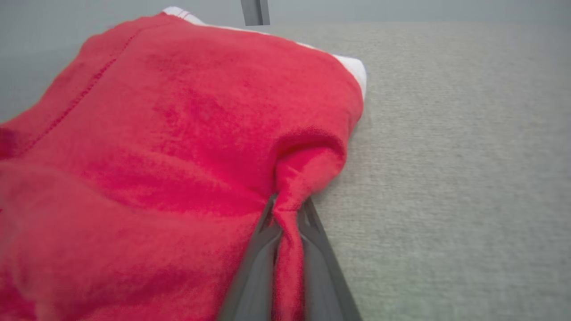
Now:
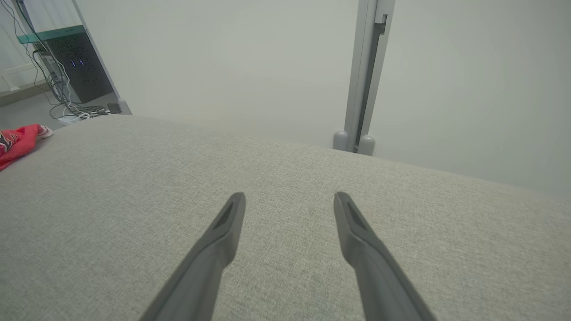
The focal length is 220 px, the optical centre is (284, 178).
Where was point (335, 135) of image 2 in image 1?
hidden
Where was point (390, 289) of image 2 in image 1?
on the gripper
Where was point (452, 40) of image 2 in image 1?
out of view
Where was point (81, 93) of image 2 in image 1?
out of view
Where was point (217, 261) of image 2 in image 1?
on the gripper
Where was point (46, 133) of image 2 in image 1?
out of view
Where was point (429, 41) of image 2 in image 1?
out of view
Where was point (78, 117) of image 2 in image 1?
out of view
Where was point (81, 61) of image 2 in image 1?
out of view
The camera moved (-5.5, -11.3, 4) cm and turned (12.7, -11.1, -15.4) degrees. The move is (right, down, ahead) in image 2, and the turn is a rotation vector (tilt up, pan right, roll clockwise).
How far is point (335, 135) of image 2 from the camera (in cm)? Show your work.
Match in image 1: hidden, so can't triangulate
Depth ≈ 62.7 cm
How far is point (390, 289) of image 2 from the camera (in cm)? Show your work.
Match in image 1: it moves with the camera, so can't triangulate
Depth ≈ 6.0 cm
